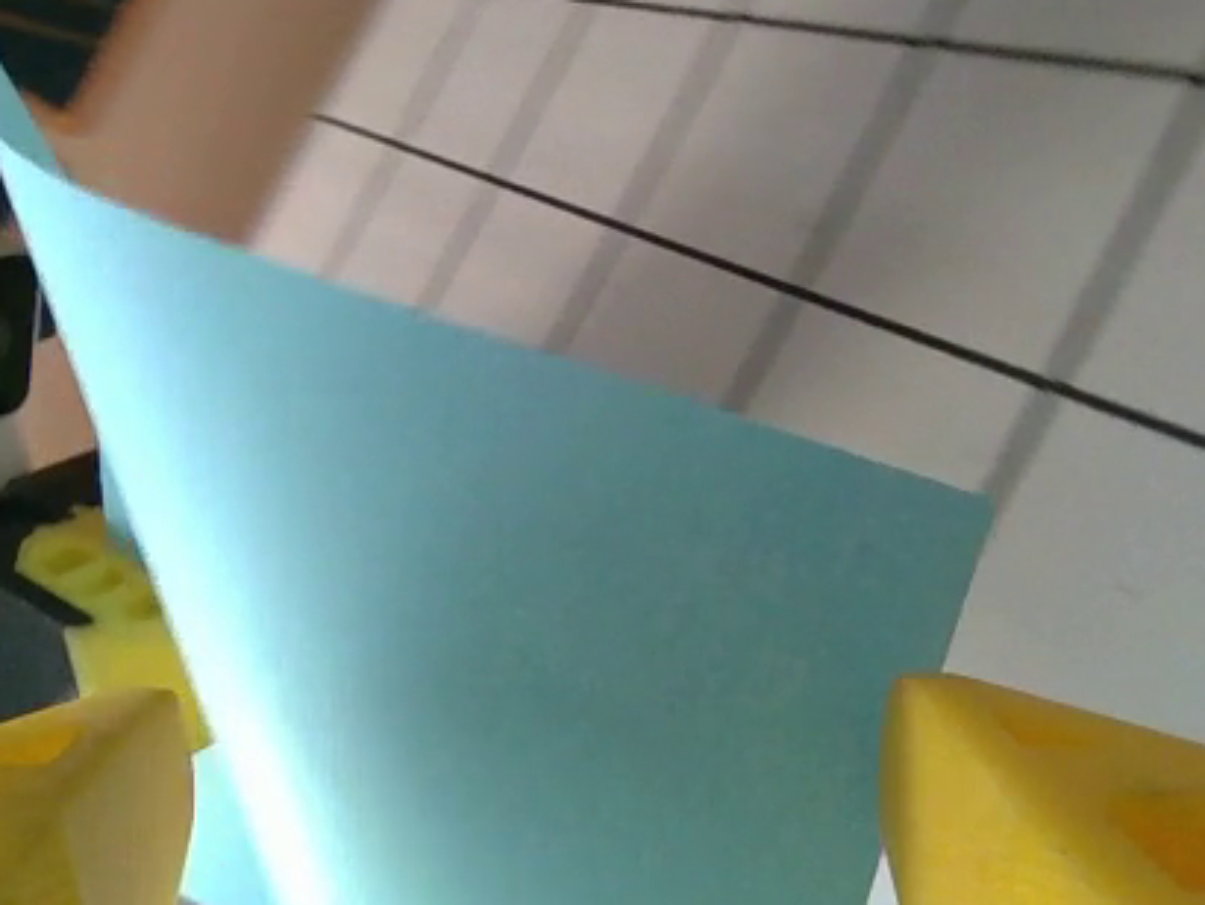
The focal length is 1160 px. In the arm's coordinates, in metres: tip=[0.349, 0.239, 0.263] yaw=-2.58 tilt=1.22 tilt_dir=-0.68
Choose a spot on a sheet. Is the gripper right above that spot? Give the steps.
Sheet: pixel (536, 627)
Going straight down, the gripper lands at: (610, 768)
Error right in the image: about 0.001 m
Error up in the image: about 0.010 m
Image right, in the arm's axes = (cos(yaw), sin(yaw)) = (cos(-2.58), sin(-2.58)) = (-0.846, -0.533)
Image up, in the arm's axes = (-sin(yaw), cos(yaw)) = (0.533, -0.846)
Move = error right * image right + error up * image up = 0.001 * (-0.846, -0.533) + 0.010 * (0.533, -0.846) = (0.004, -0.009) m
Goal = tip + move = (0.349, 0.239) + (0.004, -0.009) = (0.353, 0.230) m
Length of the move = sqrt(0.004^2 + (-0.009)^2) = 0.010 m
Lined up (within 0.02 m)? 0.010 < 0.02, so yes
